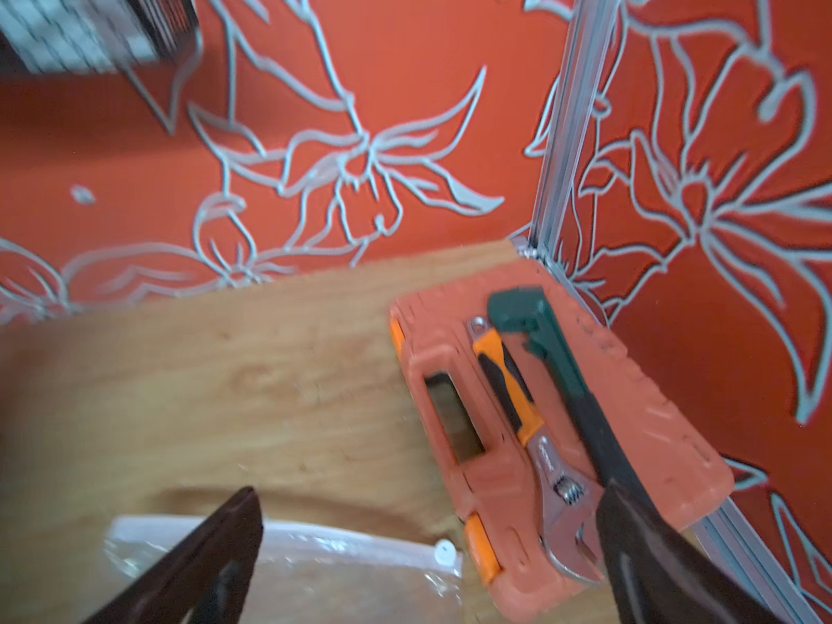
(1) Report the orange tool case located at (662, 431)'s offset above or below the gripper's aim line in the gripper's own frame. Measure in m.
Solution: Down by 0.113 meters
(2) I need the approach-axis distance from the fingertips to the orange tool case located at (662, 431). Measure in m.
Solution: 0.137 meters
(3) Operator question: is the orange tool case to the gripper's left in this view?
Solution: No
